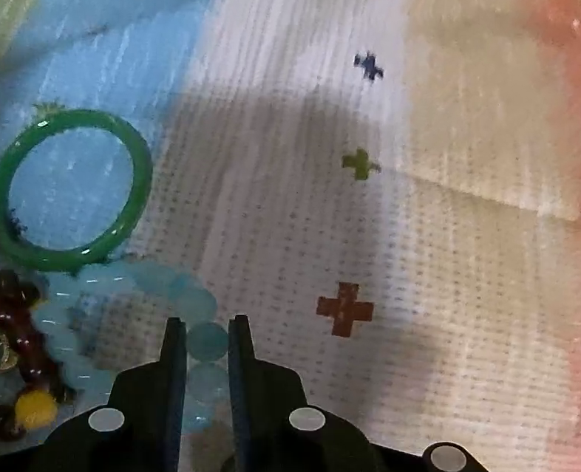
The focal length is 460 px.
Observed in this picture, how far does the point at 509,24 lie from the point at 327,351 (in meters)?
0.236

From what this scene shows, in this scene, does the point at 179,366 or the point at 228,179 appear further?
the point at 228,179

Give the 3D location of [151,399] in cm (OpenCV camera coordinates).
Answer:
(-2.7, 3.3, 8.3)

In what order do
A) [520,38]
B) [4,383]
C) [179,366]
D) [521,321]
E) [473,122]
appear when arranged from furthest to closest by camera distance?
[520,38], [473,122], [521,321], [4,383], [179,366]

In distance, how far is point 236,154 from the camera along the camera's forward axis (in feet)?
0.596

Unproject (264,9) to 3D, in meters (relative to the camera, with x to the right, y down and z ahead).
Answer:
(-0.010, -0.115, 0.212)

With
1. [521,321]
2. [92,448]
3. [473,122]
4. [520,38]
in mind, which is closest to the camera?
[92,448]

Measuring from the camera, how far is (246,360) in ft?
0.322

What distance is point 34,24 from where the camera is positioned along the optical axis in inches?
8.21

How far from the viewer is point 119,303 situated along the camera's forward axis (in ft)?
0.506

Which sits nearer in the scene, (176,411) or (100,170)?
(176,411)

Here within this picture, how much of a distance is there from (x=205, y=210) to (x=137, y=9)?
0.133 meters

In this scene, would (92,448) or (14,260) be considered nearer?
(92,448)

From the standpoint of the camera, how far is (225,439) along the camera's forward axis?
139 mm

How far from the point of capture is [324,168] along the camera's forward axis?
0.183 metres

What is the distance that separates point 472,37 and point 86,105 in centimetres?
21.3

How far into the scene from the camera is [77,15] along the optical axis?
0.213 m

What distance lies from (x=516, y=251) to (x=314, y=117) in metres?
0.105

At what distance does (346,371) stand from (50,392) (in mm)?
102

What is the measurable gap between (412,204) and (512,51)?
139 millimetres

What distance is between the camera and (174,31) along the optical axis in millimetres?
205

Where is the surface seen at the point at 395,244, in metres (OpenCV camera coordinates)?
(0.041, 0.003, 0.172)

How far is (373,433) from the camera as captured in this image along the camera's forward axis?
14.4 cm
